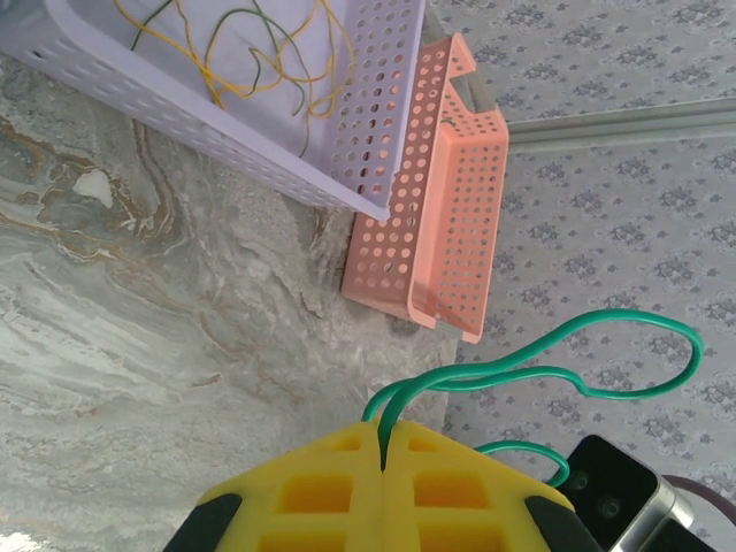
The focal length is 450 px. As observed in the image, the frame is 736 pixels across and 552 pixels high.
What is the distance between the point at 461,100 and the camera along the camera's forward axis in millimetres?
549

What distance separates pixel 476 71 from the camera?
510 mm

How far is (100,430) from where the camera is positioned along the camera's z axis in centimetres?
26.1

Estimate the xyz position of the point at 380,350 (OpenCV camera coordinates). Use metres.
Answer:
(0.007, 0.085, 0.523)

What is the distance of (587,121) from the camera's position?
77.1 centimetres

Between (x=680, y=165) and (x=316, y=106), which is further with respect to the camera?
(x=680, y=165)

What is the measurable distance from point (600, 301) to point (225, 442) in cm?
60.3

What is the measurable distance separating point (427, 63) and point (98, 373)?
39.6 cm

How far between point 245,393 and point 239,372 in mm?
20

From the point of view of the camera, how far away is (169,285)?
0.961ft

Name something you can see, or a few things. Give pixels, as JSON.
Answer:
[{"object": "green cable", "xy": [598, 328]}]

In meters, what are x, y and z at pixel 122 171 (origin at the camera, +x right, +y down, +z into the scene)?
(-0.147, -0.061, 0.262)

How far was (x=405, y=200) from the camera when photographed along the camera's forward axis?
0.427m

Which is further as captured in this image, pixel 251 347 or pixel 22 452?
pixel 251 347

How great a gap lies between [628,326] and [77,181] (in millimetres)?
710

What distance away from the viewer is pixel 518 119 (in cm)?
82.2

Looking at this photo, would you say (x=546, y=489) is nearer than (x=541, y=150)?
Yes

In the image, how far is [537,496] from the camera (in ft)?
0.204
